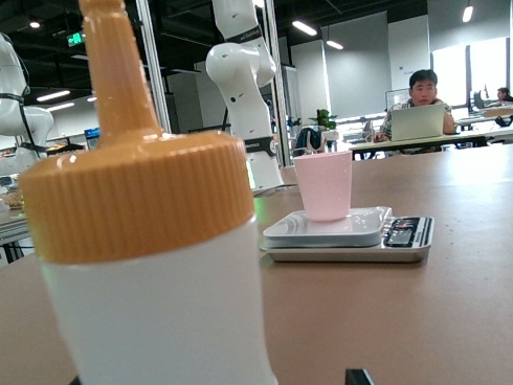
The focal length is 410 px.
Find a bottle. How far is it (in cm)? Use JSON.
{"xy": [170, 321], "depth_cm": 8.1}
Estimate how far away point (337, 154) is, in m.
0.490
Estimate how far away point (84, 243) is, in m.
0.075
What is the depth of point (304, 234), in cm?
48.0
